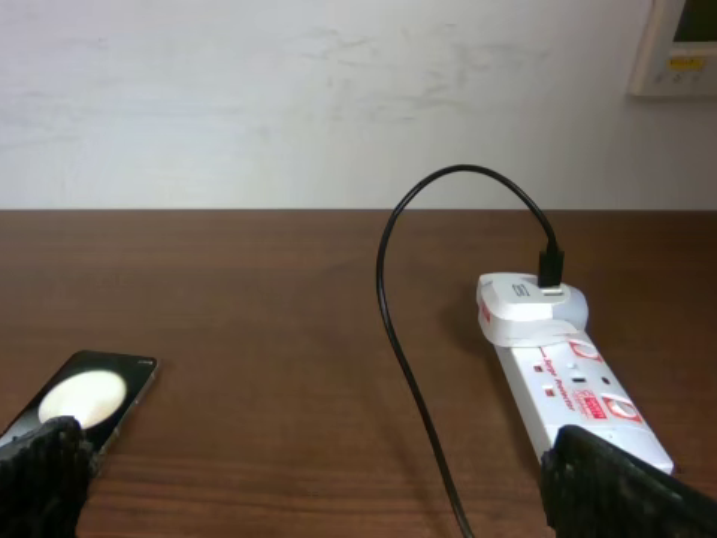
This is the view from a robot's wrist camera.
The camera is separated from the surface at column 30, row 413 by 0.310 meters.
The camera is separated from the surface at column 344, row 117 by 0.574 meters.
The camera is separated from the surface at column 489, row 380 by 0.361 meters.
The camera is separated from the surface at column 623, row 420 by 0.298 meters.
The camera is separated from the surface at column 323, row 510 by 0.265 meters.
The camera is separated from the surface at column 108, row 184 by 0.600 meters.
